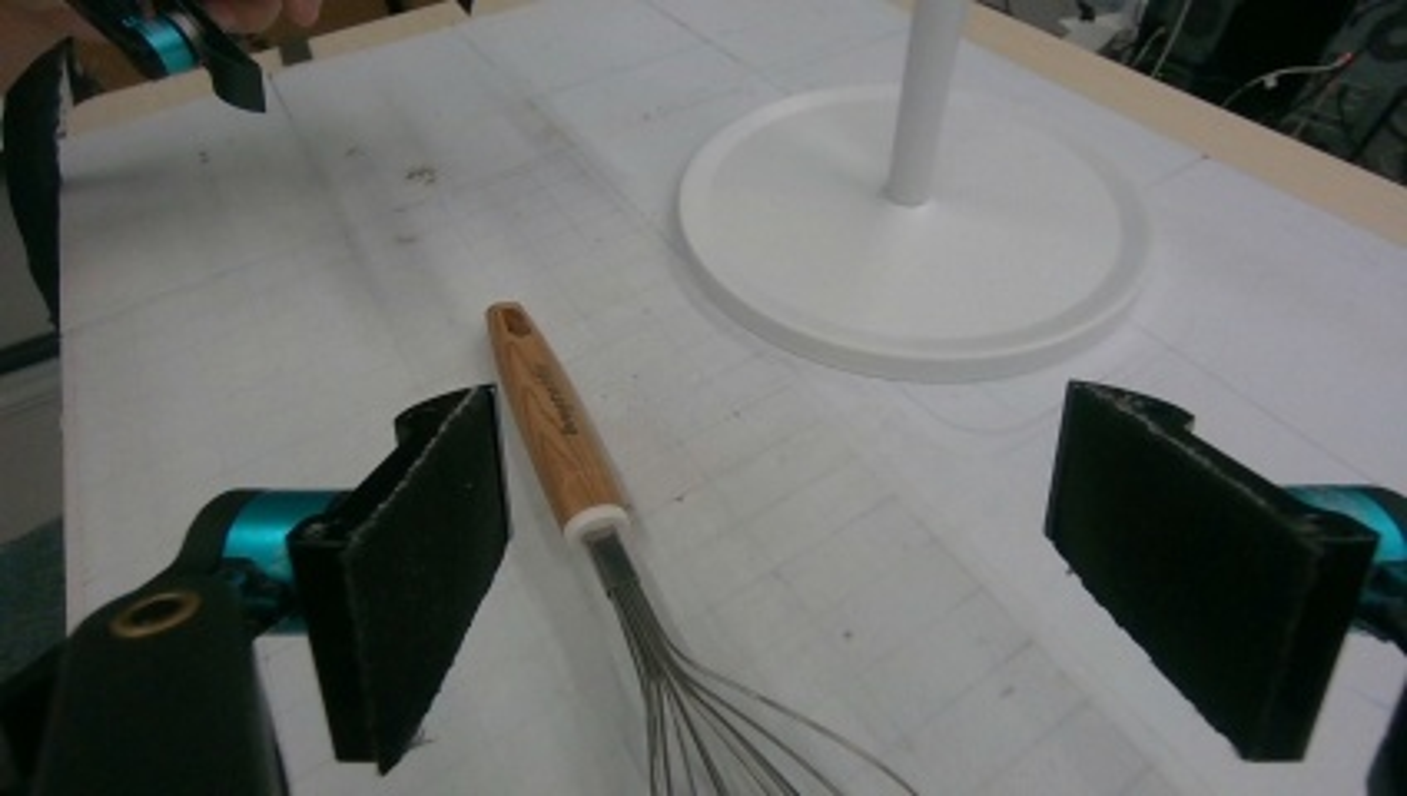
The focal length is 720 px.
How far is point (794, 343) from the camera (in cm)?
27.7
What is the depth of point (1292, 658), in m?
0.065
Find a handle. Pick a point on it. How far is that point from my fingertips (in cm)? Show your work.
Where the fingertips would meet: at (759, 439), depth ≈ 11.2 cm
Handle: at (555, 426), depth ≈ 23.2 cm
Forward = object depth − fingertip depth = 23.2 − 11.2 = 12.0 cm
Right of the fingertips ≈ -5.6 cm
Down from the fingertips ≈ 0.3 cm
Distance = √(forward² + right² + down²) = √(12.0² + (-5.6)² + 0.3²) = 13.2 cm
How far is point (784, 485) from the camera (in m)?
0.241
